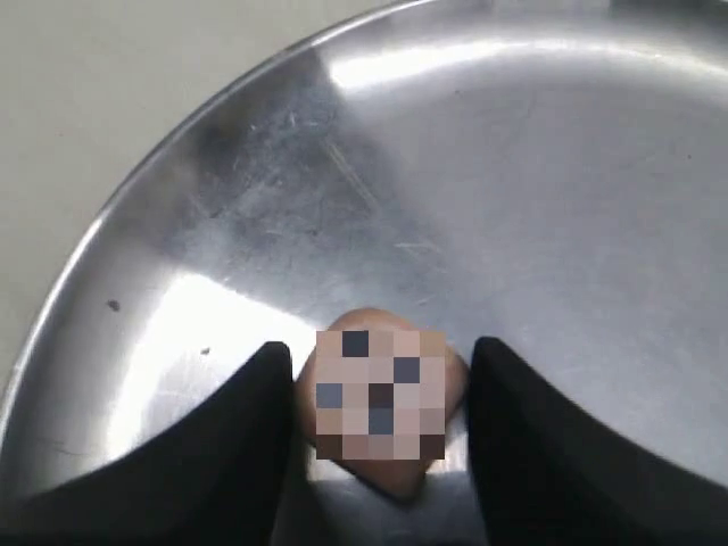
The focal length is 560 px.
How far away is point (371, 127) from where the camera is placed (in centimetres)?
16.1

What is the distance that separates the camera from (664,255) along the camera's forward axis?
0.457ft

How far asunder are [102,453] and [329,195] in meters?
0.083

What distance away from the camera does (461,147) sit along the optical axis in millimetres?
156

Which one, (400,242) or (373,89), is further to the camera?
(373,89)

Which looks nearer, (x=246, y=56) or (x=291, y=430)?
(x=291, y=430)

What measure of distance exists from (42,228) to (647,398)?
16.3 centimetres

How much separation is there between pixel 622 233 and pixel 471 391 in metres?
0.074

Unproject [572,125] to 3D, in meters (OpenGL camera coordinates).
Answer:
(0.058, 0.034, -0.156)

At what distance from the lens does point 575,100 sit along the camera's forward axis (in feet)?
0.522

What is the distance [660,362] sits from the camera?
0.423 ft

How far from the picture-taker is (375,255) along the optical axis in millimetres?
145

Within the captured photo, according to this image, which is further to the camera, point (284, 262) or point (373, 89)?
point (373, 89)

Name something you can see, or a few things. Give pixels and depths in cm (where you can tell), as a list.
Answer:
- die (382, 328)
- round metal plate (536, 170): 15.1 cm

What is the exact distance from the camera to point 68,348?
13.7 cm

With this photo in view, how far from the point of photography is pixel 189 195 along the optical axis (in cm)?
15.5

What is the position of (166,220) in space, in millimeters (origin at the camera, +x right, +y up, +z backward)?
(-53, 8, -152)

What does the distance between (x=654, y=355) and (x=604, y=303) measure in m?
0.016
